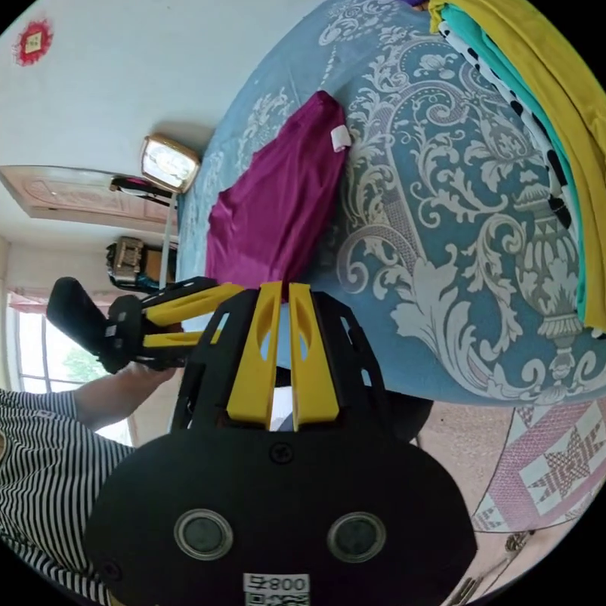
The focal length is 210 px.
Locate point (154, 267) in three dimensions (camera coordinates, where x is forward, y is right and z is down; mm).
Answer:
(3346, -2801, -660)

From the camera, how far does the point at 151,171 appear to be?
1.415 meters

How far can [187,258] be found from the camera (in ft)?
4.646

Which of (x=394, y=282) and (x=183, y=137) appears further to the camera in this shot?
(x=183, y=137)

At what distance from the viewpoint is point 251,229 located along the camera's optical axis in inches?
23.96

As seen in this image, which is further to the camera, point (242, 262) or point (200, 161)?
point (200, 161)

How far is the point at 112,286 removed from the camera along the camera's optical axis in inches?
138.08

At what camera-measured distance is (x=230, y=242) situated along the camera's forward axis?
28.51 inches

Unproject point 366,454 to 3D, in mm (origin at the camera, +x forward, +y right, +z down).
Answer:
(49, 18, 42)

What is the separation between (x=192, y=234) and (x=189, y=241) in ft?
0.322

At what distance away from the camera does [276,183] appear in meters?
0.509

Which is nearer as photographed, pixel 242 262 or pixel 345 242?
pixel 345 242

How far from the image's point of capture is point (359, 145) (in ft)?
1.054

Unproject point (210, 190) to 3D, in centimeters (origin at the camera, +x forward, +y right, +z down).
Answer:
(110.1, -55.8, -68.5)

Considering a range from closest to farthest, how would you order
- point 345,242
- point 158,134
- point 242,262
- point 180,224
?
point 345,242 → point 242,262 → point 158,134 → point 180,224

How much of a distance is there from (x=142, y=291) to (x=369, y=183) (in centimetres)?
460.4

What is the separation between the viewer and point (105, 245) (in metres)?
3.016

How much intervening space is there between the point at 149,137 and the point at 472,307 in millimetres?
2052

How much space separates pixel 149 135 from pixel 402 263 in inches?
77.32

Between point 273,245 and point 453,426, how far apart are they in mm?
1135

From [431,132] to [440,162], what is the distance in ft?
0.191

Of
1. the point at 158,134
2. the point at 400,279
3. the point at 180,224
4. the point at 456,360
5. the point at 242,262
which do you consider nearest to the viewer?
the point at 456,360

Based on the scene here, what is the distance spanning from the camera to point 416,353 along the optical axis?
245mm
